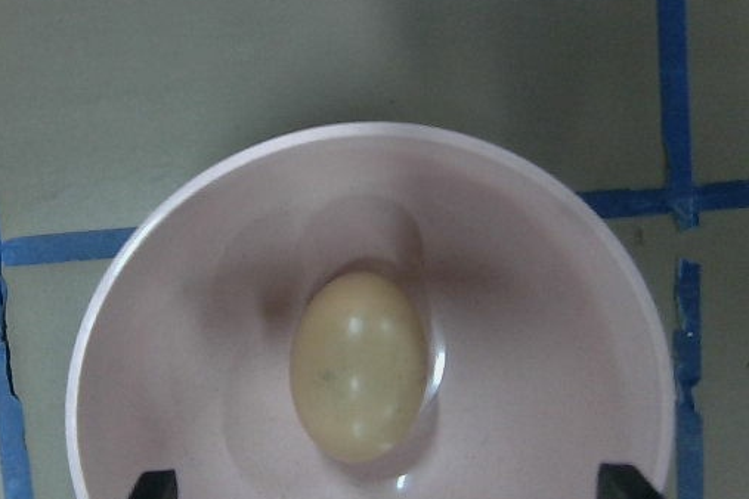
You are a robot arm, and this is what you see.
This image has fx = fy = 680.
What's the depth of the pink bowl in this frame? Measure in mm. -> 208 mm.
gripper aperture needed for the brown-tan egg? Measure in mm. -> 41 mm.
